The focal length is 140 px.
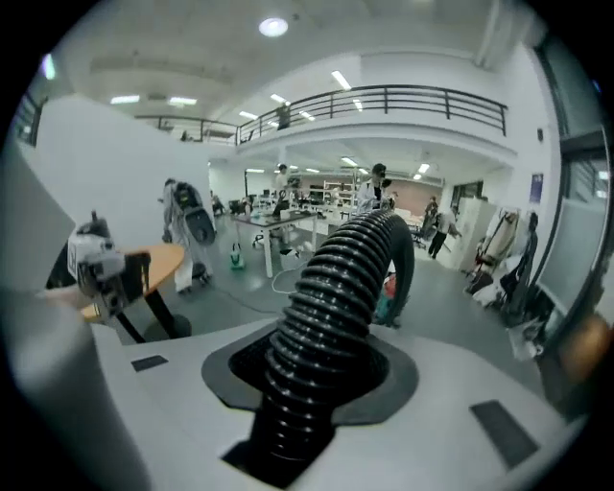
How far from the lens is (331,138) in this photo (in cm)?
293.5

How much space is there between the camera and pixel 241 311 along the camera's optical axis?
1.42m

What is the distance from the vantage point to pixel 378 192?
6.262ft

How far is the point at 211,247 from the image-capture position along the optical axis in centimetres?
286.5

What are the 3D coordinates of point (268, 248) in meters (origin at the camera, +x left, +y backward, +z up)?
(0.570, -1.855, -0.002)

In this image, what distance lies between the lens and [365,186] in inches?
78.17

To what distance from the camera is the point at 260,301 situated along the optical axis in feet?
5.16

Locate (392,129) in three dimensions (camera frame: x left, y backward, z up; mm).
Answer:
(-1638, -2220, 2405)

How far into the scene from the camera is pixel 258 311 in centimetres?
144.3

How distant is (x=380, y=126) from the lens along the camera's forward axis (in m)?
2.31

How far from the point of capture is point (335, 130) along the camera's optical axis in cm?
280.4
